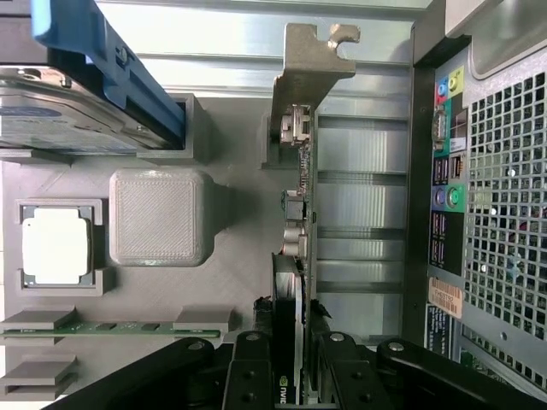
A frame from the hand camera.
Question: What distance separates the surface at 17,349 from the camera? [cm]
Answer: About 23.4 cm.

Question: What distance separates the surface at 485,303 from the camera? [cm]
Answer: About 17.1 cm.

Question: What distance separates the surface at 469,20 from the camera? [cm]
Answer: About 17.1 cm.

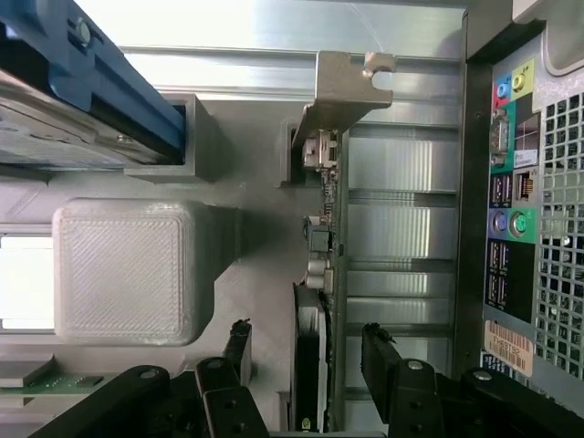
Question: What distance separates the surface at 431,217 from the camera? [cm]
Answer: About 21.6 cm.

Question: What distance separates the surface at 25,88 from the camera? [cm]
Answer: About 7.3 cm.

Question: What distance separates the surface at 240,348 from the camera? [cm]
Answer: About 12.3 cm.

